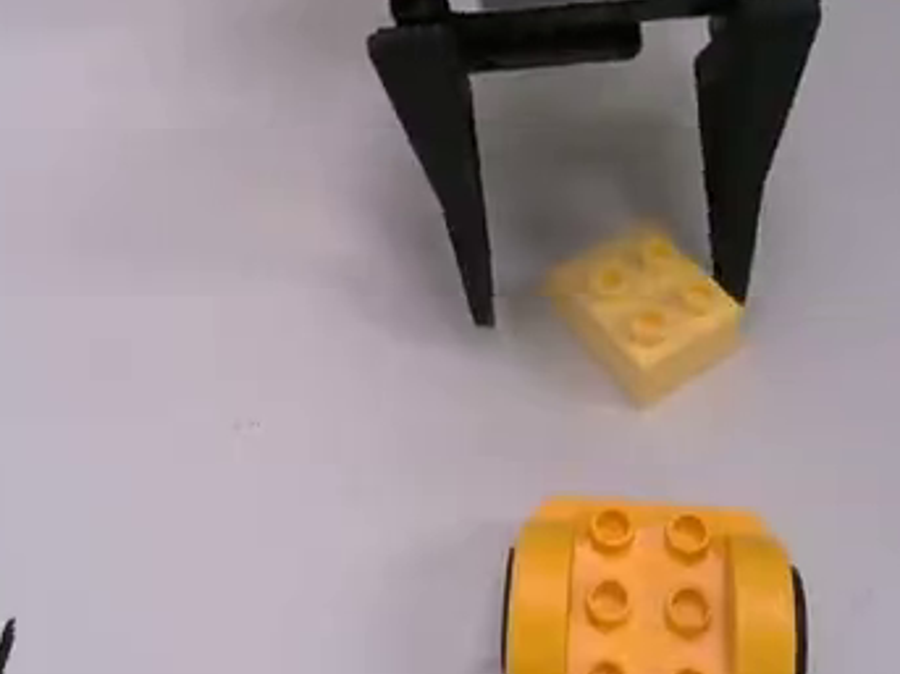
(1) Tell me whether the jaws would still fall short of the yellow two-stud block seen at (633, 297) once pushed 9.4 cm along their axis.
Solution: yes
(2) Find the left/right offset of the yellow two-stud block seen at (633, 297) relative to the tips of the gripper.
Solution: 3.7 cm to the right
